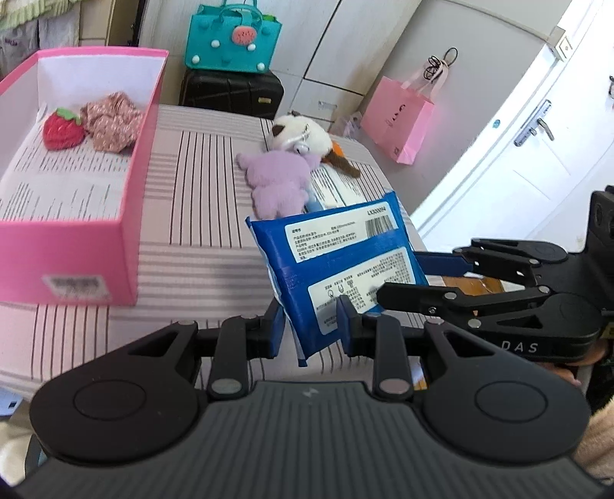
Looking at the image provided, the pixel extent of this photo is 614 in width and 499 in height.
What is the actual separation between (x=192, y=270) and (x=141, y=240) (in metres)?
0.060

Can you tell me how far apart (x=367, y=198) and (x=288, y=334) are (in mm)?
264

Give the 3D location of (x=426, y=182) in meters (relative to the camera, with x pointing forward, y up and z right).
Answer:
(0.969, 0.199, 0.424)

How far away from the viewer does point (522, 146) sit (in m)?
0.790

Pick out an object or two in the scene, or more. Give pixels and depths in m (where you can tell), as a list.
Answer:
- pink box (130, 238)
- blue wipes pack (337, 261): 0.175 m
- strawberry plush (61, 128)

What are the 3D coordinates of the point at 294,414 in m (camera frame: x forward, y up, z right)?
(0.049, -0.035, -0.003)

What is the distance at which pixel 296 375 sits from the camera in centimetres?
22.4

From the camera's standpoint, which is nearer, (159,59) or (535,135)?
(159,59)

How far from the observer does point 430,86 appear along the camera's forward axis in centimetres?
89.8

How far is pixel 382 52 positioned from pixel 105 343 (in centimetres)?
139.7

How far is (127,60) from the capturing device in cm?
25.7

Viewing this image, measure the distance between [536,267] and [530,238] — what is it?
166.6cm

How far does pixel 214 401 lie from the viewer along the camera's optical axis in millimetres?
54

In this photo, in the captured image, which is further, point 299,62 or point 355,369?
point 299,62

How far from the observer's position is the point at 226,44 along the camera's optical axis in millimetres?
741

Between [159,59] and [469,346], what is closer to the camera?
[469,346]

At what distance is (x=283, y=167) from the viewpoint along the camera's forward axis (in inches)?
13.18

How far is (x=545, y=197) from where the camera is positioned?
1.052m
